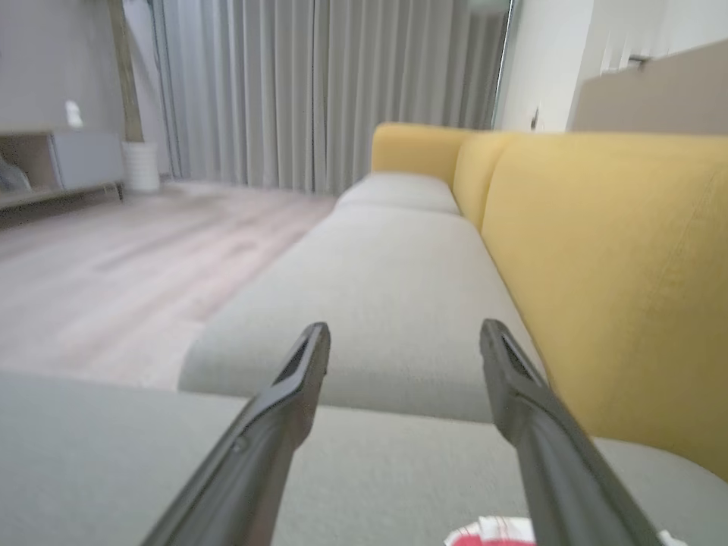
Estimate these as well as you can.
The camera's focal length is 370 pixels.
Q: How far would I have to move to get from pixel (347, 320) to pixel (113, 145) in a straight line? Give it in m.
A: Roughly 2.733 m
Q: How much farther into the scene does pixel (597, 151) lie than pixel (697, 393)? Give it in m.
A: Roughly 0.237 m
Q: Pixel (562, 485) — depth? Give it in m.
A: Roughly 0.056 m
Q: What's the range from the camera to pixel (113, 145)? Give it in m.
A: Roughly 2.616 m
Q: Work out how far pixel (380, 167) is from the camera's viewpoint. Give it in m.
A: Roughly 2.711 m
